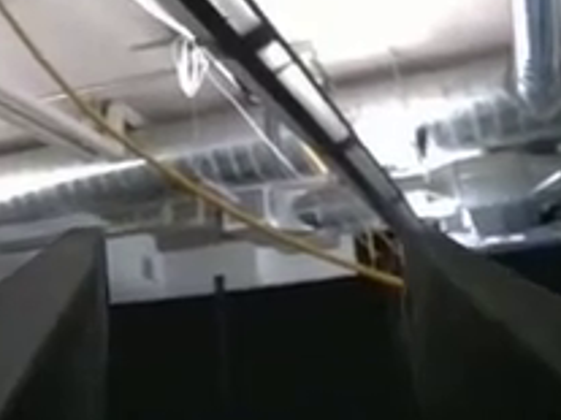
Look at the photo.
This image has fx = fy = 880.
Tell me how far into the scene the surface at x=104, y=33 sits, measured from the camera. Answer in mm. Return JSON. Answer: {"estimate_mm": 3893}
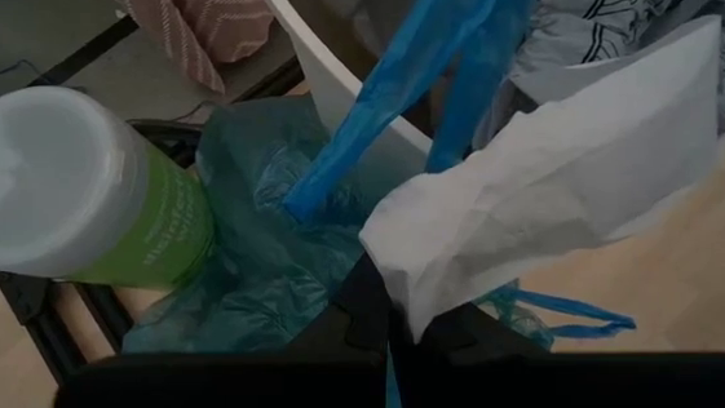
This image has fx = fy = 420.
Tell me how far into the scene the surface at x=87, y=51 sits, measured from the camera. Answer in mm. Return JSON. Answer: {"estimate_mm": 1312}
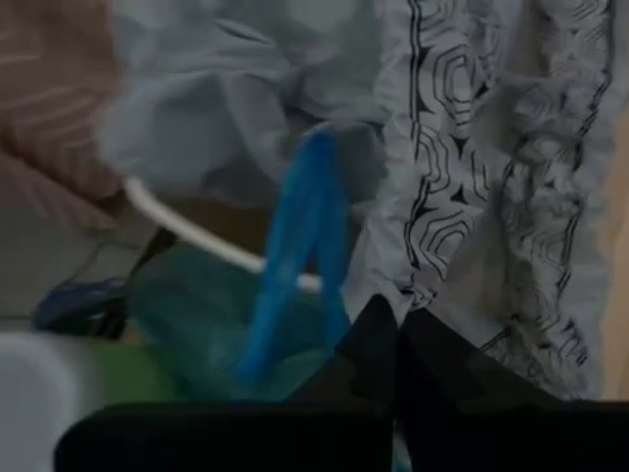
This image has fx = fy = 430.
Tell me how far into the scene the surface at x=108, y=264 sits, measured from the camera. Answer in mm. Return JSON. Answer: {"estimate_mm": 1267}
